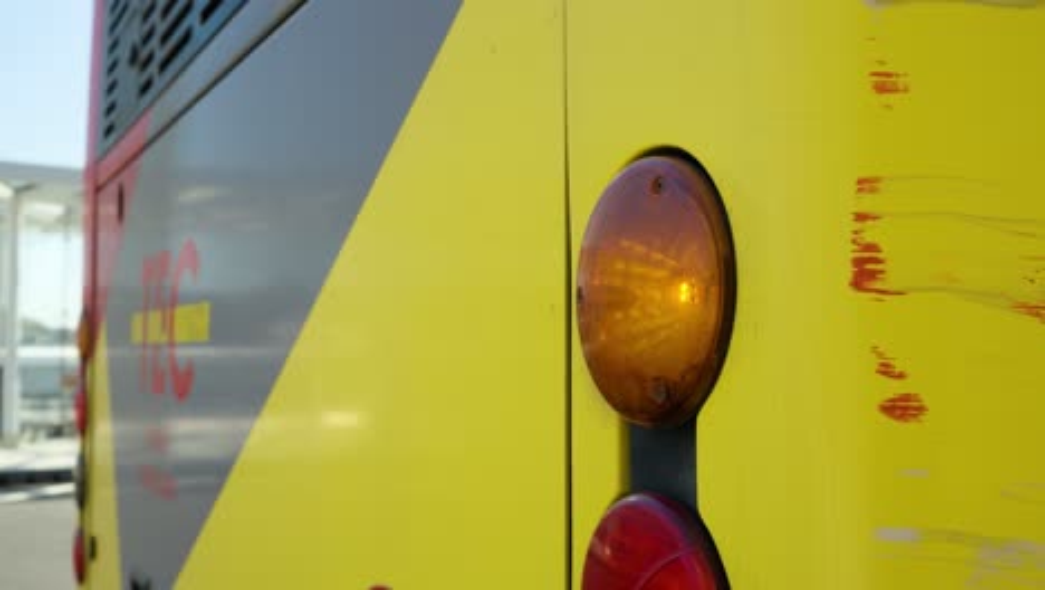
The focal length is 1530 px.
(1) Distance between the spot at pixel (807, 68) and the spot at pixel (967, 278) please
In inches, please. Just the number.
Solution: 4.9
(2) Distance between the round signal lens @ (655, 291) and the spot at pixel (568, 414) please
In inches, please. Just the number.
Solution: 4.5
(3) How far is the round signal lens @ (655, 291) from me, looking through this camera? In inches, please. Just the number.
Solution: 31.4
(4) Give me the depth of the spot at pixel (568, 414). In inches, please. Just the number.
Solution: 34.5
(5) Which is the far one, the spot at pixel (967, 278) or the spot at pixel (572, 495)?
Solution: spot at pixel (572, 495)
